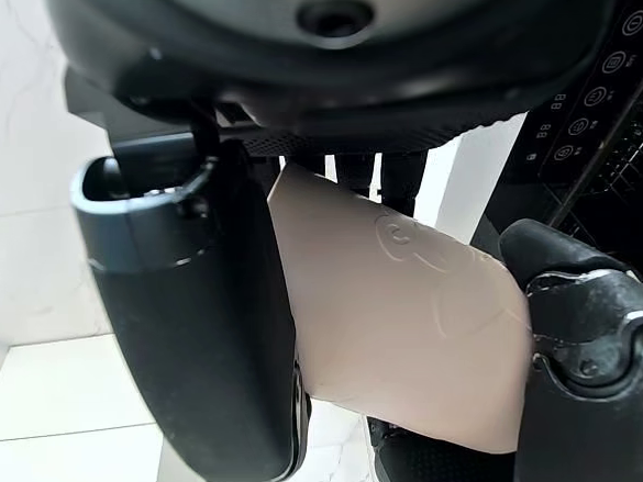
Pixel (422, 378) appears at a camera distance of 9.0 cm.
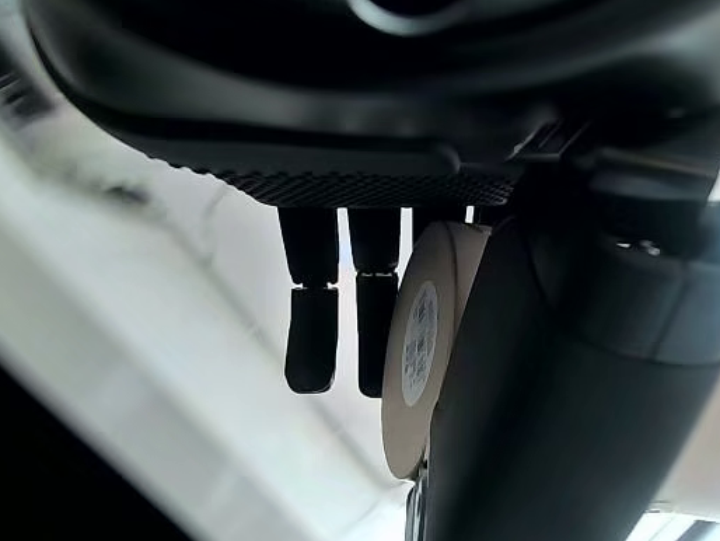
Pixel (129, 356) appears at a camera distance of 18.8 cm.
